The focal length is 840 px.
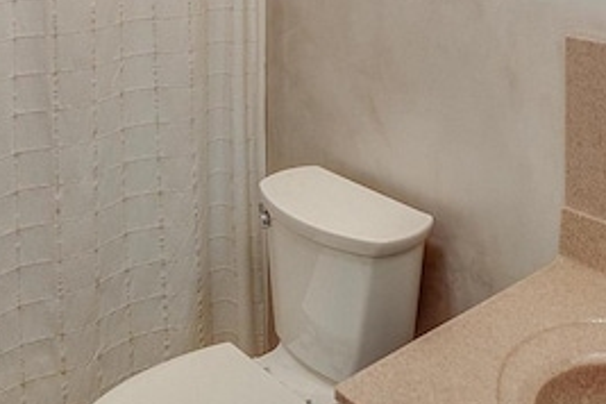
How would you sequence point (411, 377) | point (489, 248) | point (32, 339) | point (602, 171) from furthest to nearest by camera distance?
point (32, 339), point (489, 248), point (602, 171), point (411, 377)

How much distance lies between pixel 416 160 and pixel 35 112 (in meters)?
0.83

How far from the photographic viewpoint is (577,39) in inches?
54.0

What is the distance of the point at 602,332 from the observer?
4.13 feet

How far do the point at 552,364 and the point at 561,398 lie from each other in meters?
0.05

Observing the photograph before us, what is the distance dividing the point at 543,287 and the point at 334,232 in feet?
1.42

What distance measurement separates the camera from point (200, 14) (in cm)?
201

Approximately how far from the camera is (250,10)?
2.05 m

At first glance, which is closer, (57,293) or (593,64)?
(593,64)

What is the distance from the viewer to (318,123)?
6.59 feet

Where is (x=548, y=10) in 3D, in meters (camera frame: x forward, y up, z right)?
(1.41, 0.33, 0.42)

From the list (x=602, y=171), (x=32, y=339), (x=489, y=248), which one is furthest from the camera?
(x=32, y=339)

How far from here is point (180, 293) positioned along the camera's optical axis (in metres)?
2.16

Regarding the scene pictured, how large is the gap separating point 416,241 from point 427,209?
14cm

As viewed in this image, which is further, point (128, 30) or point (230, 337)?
point (230, 337)

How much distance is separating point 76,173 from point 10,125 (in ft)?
0.62

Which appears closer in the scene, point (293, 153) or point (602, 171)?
point (602, 171)

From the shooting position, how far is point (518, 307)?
1.33 metres

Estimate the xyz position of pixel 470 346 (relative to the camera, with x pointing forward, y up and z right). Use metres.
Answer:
(1.23, -0.20, 0.24)

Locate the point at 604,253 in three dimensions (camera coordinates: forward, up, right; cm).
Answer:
(141, -8, 51)

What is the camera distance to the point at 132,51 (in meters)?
1.93

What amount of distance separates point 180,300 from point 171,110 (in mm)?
488

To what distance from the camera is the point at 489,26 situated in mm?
1522
